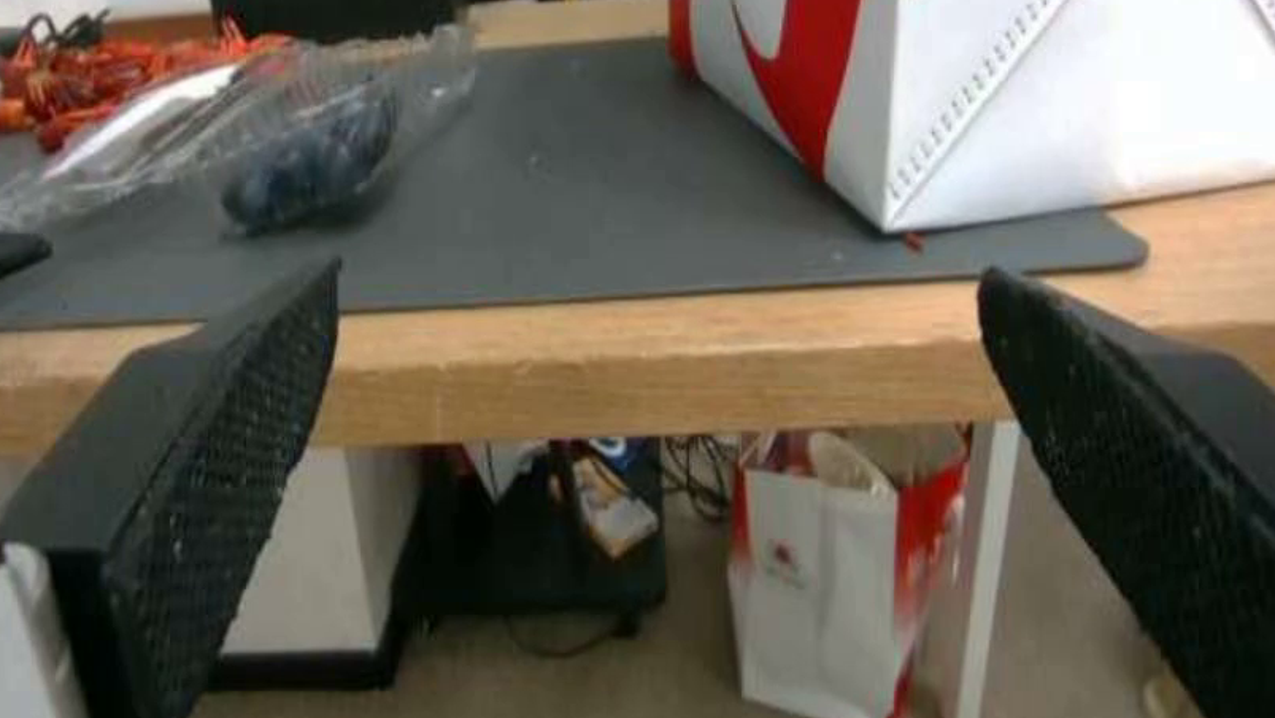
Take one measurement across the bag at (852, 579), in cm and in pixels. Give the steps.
True size: about 26.4 cm
Opposite edges: (728, 567), (934, 587)
Size in pixels = sqrt((934 - 728)^2 + (587 - 567)^2) = 207 px
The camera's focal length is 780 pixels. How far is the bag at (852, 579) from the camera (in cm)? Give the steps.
Distance = focal length * true size / size in pixels = 780 * 26.4 / 207 = 99.5 cm
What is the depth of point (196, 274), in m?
0.301
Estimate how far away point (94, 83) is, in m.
0.522
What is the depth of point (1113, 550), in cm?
9.1
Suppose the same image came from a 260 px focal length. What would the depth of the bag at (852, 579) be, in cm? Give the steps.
Distance = focal length * true size / size in pixels = 260 * 26.4 / 207 = 33.2 cm
